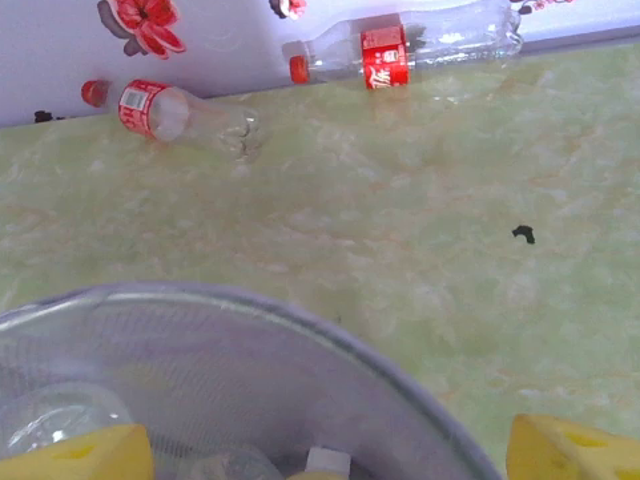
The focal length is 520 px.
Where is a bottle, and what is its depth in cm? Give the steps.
Position in the image: (426, 40)
Endpoints: (290, 67), (516, 29)
Apparent span = √((516 - 290)² + (67 - 29)²) = 229 px
Actual span ≈ 24.2 cm
Distance from the camera = focal length × actual span / apparent span = 520 × 24.2 / 229 = 55.0 cm
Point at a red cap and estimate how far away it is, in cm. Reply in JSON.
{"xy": [298, 68], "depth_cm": 56.1}
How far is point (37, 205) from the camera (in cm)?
59.6
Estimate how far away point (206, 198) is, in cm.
55.3
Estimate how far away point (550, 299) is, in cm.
43.1
